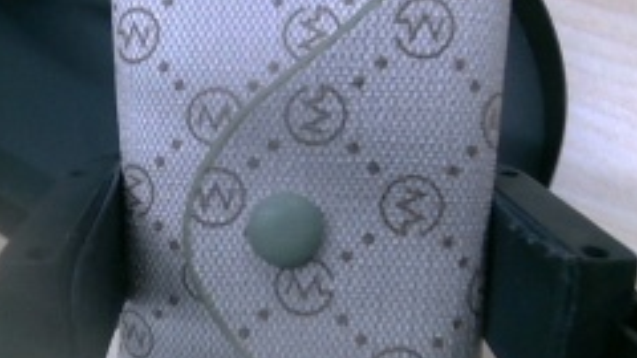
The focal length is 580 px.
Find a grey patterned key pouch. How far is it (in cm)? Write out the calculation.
Location: (311, 242)
Endpoints: (128, 192), (489, 192)
Apparent size = 489 − 128 = 361 px
Physical size ≈ 5.1 cm
Distance from the camera = focal length × physical size ÷ apparent size = 580 × 5.1 ÷ 361 = 8.2 cm
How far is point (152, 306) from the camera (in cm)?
8.6
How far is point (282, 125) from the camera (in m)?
0.078
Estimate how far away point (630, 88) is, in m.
0.161
